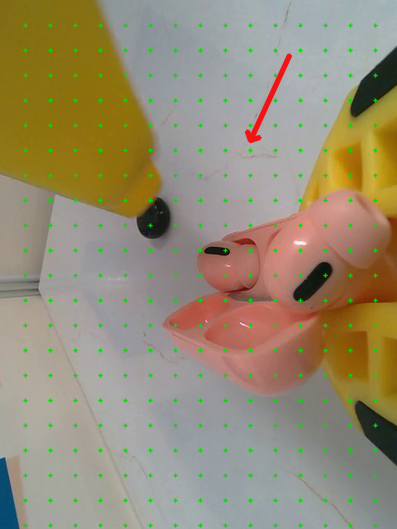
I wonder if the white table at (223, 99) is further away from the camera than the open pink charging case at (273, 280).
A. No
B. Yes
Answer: B.
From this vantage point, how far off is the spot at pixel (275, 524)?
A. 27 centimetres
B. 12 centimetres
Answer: A.
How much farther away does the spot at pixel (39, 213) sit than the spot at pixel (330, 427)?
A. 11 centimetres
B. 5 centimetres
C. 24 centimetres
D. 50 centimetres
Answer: D.
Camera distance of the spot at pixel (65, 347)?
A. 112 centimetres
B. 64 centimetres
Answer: B.
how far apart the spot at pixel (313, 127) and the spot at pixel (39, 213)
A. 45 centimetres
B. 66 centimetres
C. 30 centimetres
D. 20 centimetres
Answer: B.
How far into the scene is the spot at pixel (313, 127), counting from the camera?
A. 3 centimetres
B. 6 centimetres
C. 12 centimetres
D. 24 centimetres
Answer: D.
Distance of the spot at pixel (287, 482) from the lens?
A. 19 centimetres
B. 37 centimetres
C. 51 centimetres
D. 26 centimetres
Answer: D.
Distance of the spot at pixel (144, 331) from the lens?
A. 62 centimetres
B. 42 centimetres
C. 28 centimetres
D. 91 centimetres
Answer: B.
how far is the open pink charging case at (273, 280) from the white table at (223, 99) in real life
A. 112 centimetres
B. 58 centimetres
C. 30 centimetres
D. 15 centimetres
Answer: C.
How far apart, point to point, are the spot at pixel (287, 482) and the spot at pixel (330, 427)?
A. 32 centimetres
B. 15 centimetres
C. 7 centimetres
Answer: C.
